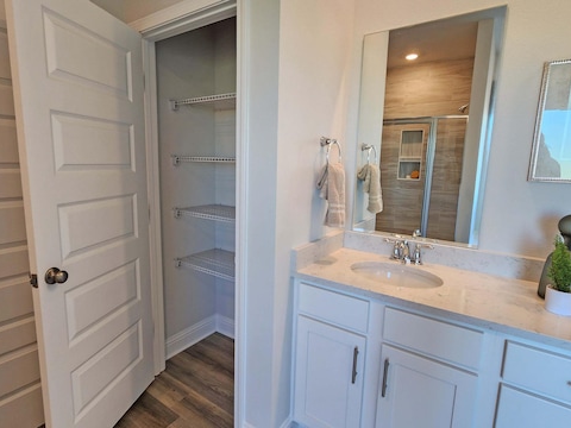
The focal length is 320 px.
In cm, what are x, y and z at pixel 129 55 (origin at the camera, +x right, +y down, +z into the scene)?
(-78, -79, 151)

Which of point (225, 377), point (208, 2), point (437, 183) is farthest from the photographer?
point (225, 377)

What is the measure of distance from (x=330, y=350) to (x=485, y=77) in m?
1.41

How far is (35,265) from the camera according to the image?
3.52ft

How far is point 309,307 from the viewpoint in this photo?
147 centimetres

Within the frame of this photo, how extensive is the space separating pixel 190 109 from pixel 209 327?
1699 millimetres

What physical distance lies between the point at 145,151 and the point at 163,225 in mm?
557

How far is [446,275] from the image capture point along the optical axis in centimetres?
155

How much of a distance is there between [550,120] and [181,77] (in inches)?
77.7

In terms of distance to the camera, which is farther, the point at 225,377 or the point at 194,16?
the point at 225,377

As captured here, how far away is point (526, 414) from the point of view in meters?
1.09

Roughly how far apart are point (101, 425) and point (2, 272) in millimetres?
851

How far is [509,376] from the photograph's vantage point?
1.11 m

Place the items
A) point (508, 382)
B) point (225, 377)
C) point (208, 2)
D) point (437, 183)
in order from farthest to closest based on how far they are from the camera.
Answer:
point (225, 377), point (437, 183), point (208, 2), point (508, 382)

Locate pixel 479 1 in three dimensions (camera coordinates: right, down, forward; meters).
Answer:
(0.86, -0.95, 1.49)

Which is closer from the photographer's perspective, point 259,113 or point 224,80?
point 259,113

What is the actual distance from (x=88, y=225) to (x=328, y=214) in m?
1.09

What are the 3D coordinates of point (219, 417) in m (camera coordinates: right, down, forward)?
(-0.37, 1.12, 1.71)

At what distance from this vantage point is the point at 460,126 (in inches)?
63.0

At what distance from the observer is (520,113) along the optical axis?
1.45 meters

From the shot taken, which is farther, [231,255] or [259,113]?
[231,255]

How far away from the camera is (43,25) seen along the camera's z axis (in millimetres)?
1059

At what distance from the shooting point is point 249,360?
151cm
